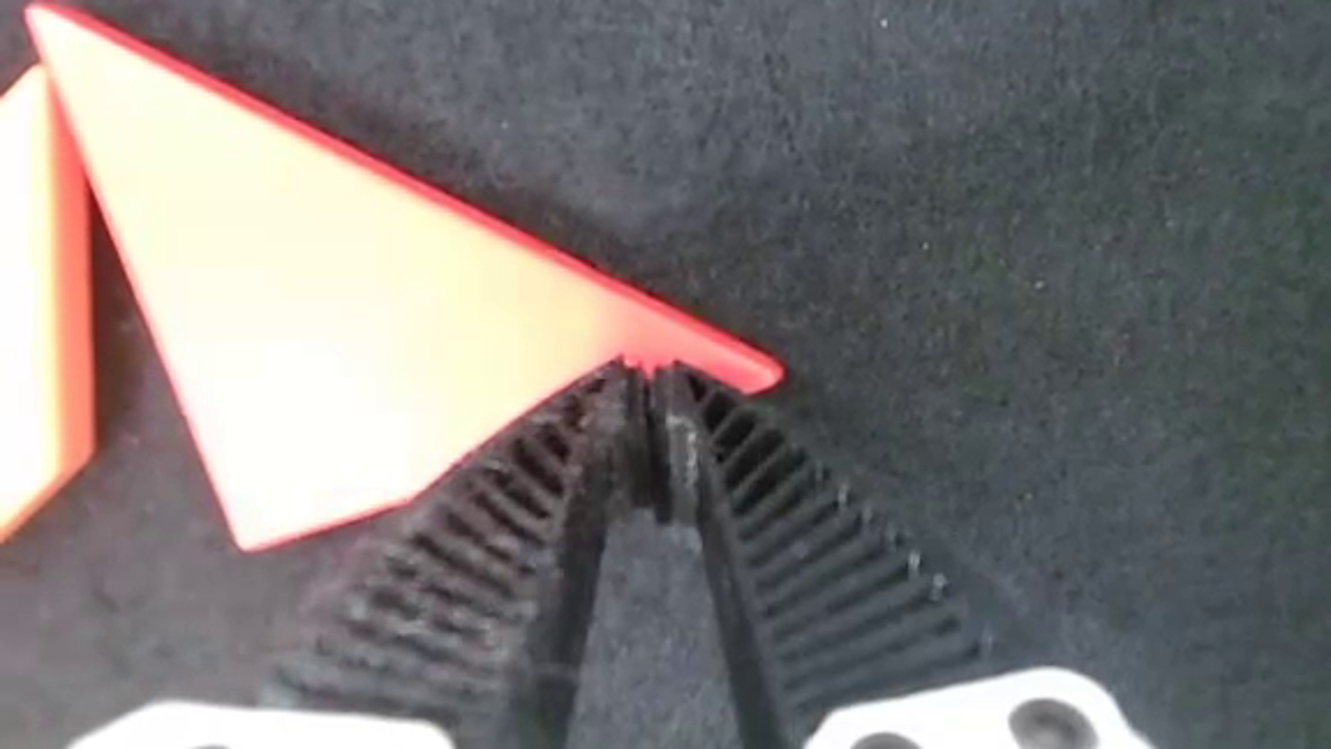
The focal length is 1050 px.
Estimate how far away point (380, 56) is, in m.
0.128
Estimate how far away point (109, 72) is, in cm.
12.0
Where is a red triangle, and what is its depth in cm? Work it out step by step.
Pixel: (324, 315)
Endpoints: (233, 535), (411, 179)
Size in pixels = sqrt((411 - 233)^2 + (535 - 179)^2) = 398 px
Actual size ≈ 4.8 cm
Distance = focal length * actual size / size in pixels = 1050 * 4.8 / 398 = 12.7 cm
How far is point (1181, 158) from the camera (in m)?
0.130
